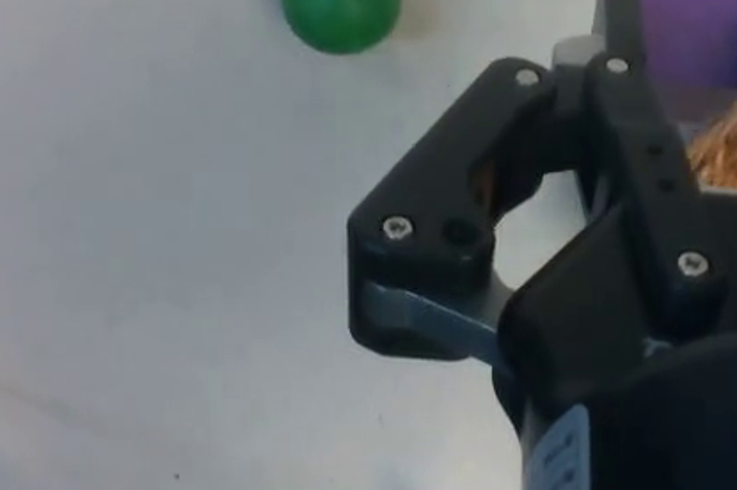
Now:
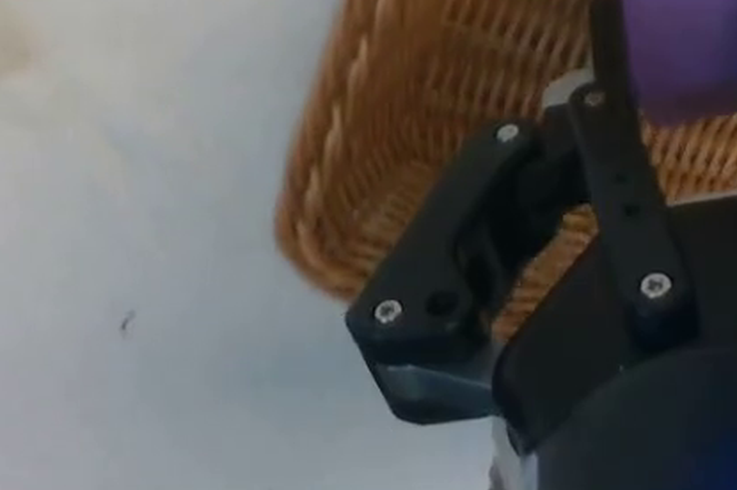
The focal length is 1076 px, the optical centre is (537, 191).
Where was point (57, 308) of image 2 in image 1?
[308, 228]
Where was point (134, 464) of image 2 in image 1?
[280, 373]
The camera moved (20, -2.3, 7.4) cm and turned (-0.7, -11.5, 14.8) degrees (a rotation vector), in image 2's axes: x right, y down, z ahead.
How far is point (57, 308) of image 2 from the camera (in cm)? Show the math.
Match in image 1: (308, 228)
Lens distortion: small
Corrected for the turn = (308, 228) rotated by (0.7, 11.5, -14.8) degrees = (540, 243)
Disparity in x = 540 − 57 = 483 px
Pixels from centre = 540 − 537 = 3 px
Depth = (focal length × move right − pixels from centre × move ahead) / disparity = (1076 × 20 − 3 × 7.4) / 483 = (21520 − 22.2) / 483 = 21497.8 / 483 = 44.5 cm
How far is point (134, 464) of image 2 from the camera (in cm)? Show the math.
Match in image 1: (280, 373)
Lens distortion: small
Corrected for the turn = (280, 373) rotated by (0.7, 11.5, -14.8) degrees = (550, 386)
Disparity in x = 550 − 134 = 416 px
Pixels from centre = 550 − 537 = 13 px
Depth = (focal length × move right − pixels from centre × move ahead) / disparity = (1076 × 20 − 13 × 7.4) / 416 = (21520 − 96.2) / 416 = 21423.8 / 416 = 51.5 cm
